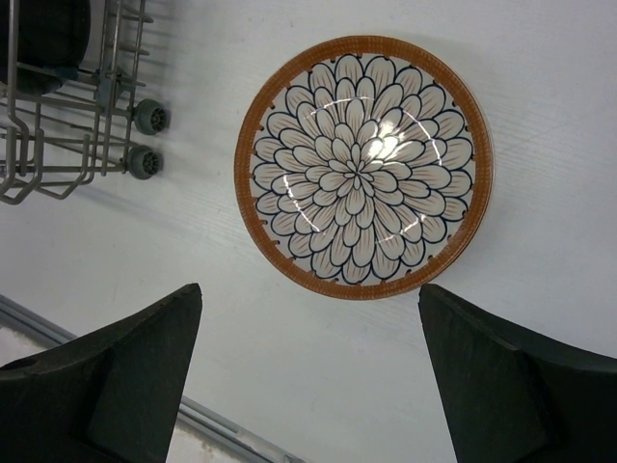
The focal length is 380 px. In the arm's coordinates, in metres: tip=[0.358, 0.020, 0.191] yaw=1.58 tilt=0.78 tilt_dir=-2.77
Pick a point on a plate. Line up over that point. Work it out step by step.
Plate: pixel (362, 166)
Where the gripper would land: (384, 235)
Offset right in the picture ~ -0.019 m
Offset up in the picture ~ 0.059 m
Picture right, in the arm's axes = (cos(yaw), sin(yaw)) = (cos(1.58), sin(1.58)) = (-0.009, 1.000)
Picture up, in the arm's axes = (-sin(yaw), cos(yaw)) = (-1.000, -0.009)
Move = offset right * picture right + offset up * picture up = -0.019 * (-0.009, 1.000) + 0.059 * (-1.000, -0.009) = (-0.059, -0.020) m
Goal = tip + move = (0.358, 0.020) + (-0.059, -0.020) = (0.299, 0.000) m
Distance to move = sqrt((-0.059)**2 + (-0.020)**2) = 0.062 m
Lined up before the move (within 0.02 m)? 0.062 >= 0.02, so no
